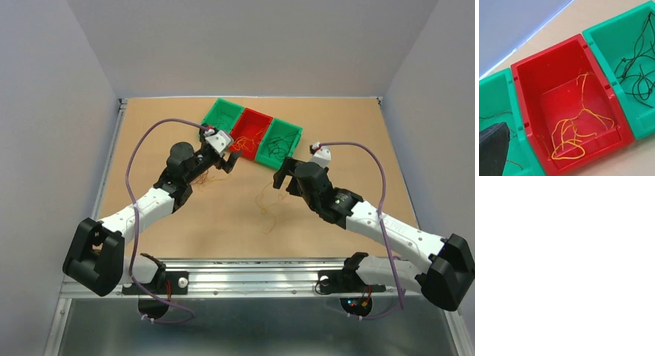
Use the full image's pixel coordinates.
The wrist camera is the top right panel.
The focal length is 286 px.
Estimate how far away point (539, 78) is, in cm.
45.6
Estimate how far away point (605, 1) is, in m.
0.604
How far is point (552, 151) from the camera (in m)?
0.389
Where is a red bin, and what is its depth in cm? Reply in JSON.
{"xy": [543, 74], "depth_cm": 45.6}
